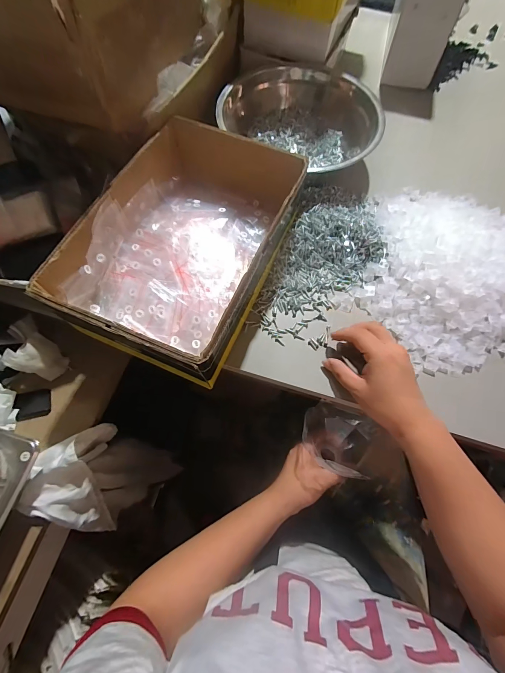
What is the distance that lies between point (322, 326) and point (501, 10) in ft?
3.170

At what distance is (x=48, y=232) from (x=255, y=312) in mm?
283

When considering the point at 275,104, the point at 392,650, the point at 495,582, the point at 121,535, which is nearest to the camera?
the point at 392,650

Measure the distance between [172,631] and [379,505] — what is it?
322mm

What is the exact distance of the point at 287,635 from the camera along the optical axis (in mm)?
239

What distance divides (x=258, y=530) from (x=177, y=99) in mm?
570

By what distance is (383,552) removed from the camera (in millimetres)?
431

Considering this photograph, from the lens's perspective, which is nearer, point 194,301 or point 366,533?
point 194,301

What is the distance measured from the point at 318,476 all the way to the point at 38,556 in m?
0.383

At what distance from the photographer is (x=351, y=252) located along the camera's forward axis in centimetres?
42.9

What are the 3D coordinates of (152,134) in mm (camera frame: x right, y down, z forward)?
(-131, -263, 388)

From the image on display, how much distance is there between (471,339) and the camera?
39.1cm

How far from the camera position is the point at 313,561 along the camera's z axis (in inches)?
15.61

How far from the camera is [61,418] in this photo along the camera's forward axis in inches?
16.43

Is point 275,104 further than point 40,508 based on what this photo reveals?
Yes

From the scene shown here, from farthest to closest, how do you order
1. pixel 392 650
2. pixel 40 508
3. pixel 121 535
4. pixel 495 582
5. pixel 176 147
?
pixel 121 535 > pixel 176 147 > pixel 40 508 > pixel 495 582 > pixel 392 650

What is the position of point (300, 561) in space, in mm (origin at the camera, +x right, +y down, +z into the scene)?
(63, 296, 392)

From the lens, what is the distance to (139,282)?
37.4 centimetres

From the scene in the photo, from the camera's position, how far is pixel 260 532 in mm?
365

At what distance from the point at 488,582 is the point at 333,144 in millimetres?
622

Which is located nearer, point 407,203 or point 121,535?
point 407,203

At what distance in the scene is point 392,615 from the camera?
0.272m

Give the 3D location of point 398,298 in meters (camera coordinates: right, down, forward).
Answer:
(0.198, -0.051, 0.406)
